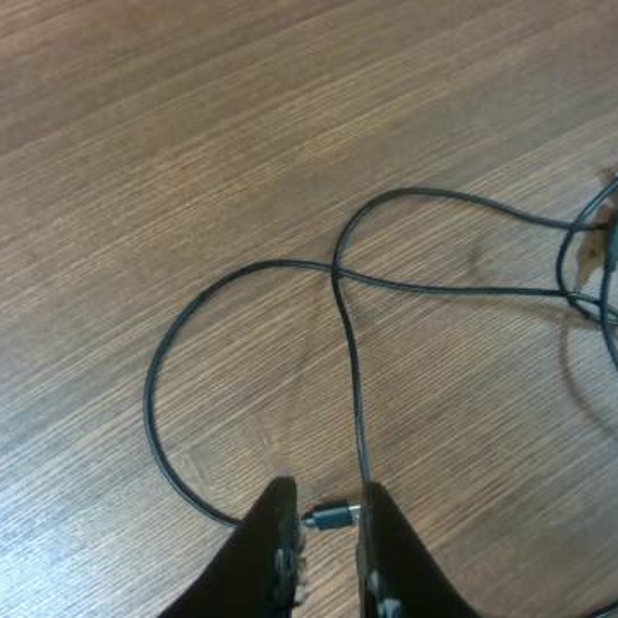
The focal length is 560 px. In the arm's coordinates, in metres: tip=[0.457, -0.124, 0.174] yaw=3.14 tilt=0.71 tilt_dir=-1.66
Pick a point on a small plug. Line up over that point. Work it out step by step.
Small plug: pixel (335, 515)
Going straight down, the gripper lands at: (303, 470)
Error right in the image: about 0.015 m
Error up in the image: about -0.021 m
Image right, in the arm's axes = (cos(yaw), sin(yaw)) = (cos(3.14), sin(3.14)) = (-1.000, 0.002)
Image up, in the arm's axes = (-sin(yaw), cos(yaw)) = (-0.002, -1.000)
Move = error right * image right + error up * image up = 0.015 * (-1.000, 0.002) + (-0.021) * (-0.002, -1.000) = (-0.015, 0.021) m
Goal = tip + move = (0.457, -0.124) + (-0.015, 0.021) = (0.442, -0.103) m
Distance to move = sqrt((-0.015)^2 + 0.021^2) = 0.026 m
Lined up before the move (within 0.02 m)? 0.026 >= 0.02, so no
